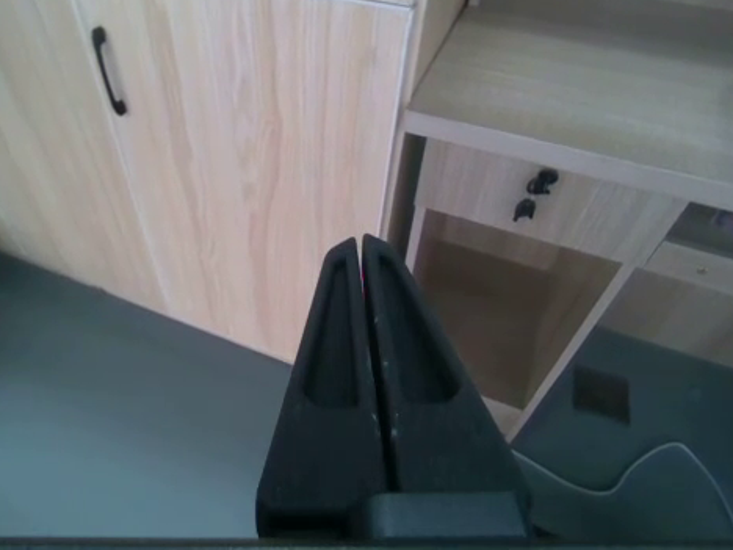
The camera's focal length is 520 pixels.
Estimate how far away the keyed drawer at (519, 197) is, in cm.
51.4
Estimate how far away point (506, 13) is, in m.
0.67
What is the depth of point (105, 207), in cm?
84.0
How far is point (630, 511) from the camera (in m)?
0.87
